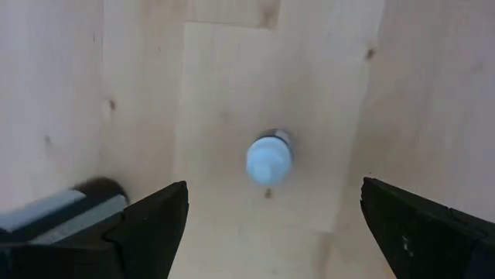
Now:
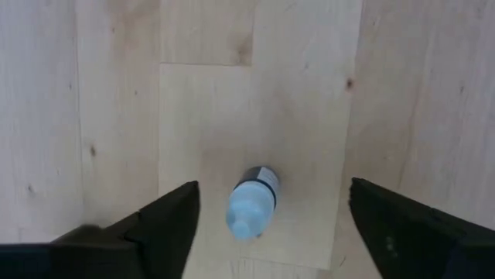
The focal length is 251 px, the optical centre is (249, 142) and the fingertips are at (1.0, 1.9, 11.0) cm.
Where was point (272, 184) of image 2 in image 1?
[287, 144]
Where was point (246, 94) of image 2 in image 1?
[268, 57]
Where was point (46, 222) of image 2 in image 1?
[61, 171]
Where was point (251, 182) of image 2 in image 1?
[270, 138]
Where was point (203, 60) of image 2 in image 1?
[229, 21]
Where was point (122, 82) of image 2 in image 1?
[147, 39]
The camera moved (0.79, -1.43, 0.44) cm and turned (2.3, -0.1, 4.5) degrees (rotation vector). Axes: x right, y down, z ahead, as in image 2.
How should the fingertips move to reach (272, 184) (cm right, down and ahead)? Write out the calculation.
Same point in image 1: (287, 144)
Lens distortion: small
Without the rotation = (287, 144) rotated by (-2.3, 0.1, -4.5) degrees = (288, 151)
Disparity in y = 151 − 184 = -33 px
Pixels from centre = 151 − 142 = 9 px
Depth = (focal length × move down − pixels from centre × move ahead) ÷ disparity = (251 × (-1.43) − 9 × 0.44) ÷ (-33) = (-358.93 − 3.96) ÷ (-33) = -362.89 ÷ (-33) = 11.0 cm
Right of the camera = (x − centre x) × depth ÷ focal length = (272 − 249) × 11.0 ÷ 251 = 1.0 cm
Down from the camera = (y − centre y) × depth ÷ focal length = (184 − 142) × 11.0 ÷ 251 = 1.8 cm
Offset = (right, down, depth) − fingertips = (1.0, 1.8, 11.0) − (1.0, 1.9, 11.0) = (0.0, -0.1, 0.0) cm
Between the fingers? yes
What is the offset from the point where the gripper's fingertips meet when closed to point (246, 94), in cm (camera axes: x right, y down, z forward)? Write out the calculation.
Same point in image 1: (268, 57)
Lens distortion: small
Without the rotation = (268, 57) rotated by (-2.3, 0.1, -4.5) degrees = (262, 67)
Disparity in y = 67 − 94 = -27 px
Pixels from centre = 67 − 142 = -75 px
Depth = (focal length × move down − pixels from centre × move ahead) ÷ disparity = (251 × (-1.43) − (-75) × 0.44) ÷ (-27) = (-358.93 − (-33)) ÷ (-27) = -325.93 ÷ (-27) = 12.1 cm
Right of the camera = (x − centre x) × depth ÷ focal length = (246 − 249) × 12.1 ÷ 251 = -0.1 cm
Down from the camera = (y − centre y) × depth ÷ focal length = (94 − 142) × 12.1 ÷ 251 = -2.3 cm
Offset = (right, down, depth) − fingertips = (-0.1, -2.3, 12.1) − (1.0, 1.9, 11.0) = (-1.1, -4.2, 1.1) cm
Between the fingers? no
